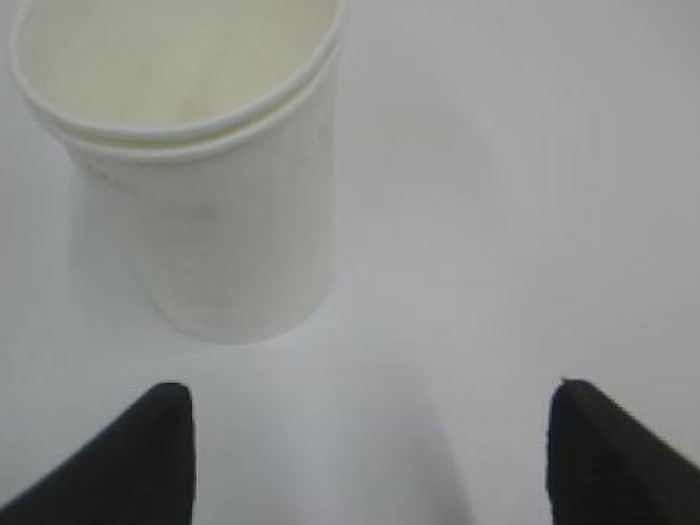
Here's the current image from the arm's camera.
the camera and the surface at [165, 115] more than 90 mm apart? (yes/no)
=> Yes
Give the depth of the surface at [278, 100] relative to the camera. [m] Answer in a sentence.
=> Measured from the camera, the surface at [278, 100] is 0.131 m away.
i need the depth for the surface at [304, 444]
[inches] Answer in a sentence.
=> The distance between the lens and the surface at [304, 444] is 7.2 in.
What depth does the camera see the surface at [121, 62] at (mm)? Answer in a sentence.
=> The distance from the camera to the surface at [121, 62] is 177 mm.
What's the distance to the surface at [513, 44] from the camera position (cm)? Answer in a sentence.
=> The surface at [513, 44] sits 28.2 cm from the camera.
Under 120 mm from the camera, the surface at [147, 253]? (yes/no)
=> No
